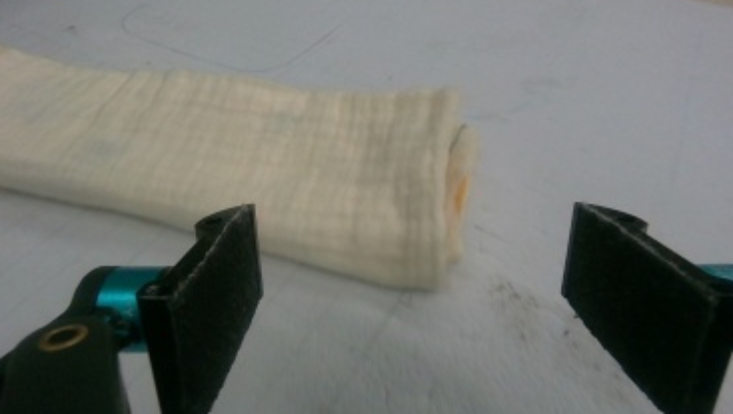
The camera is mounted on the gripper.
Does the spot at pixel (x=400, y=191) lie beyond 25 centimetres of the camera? no
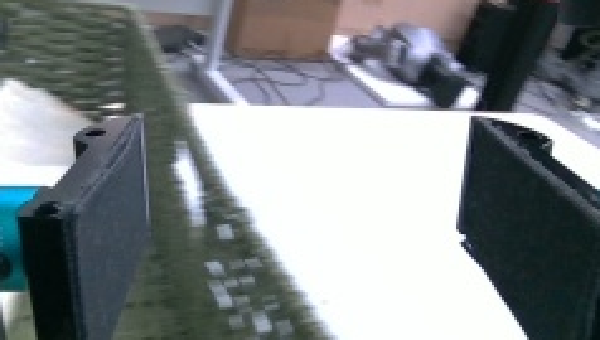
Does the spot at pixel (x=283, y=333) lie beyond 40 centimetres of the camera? no
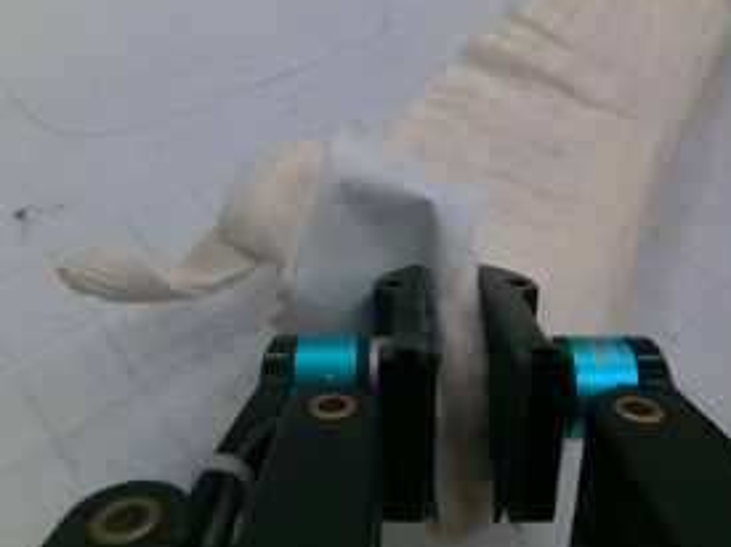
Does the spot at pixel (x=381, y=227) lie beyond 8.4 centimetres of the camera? yes
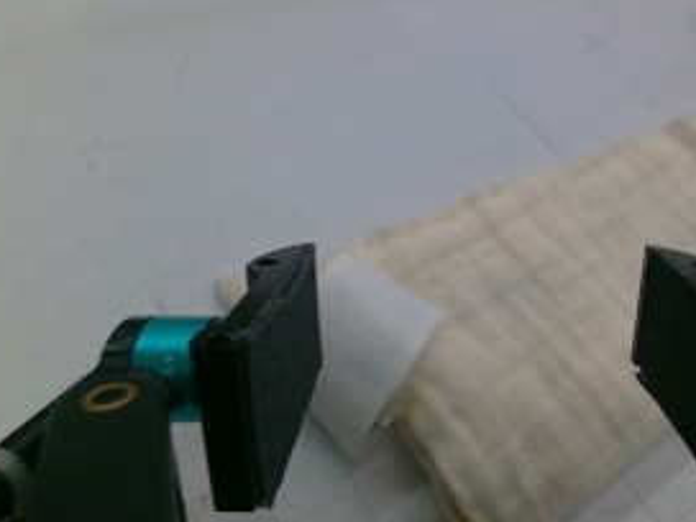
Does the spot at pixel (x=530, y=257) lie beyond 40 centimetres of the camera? no
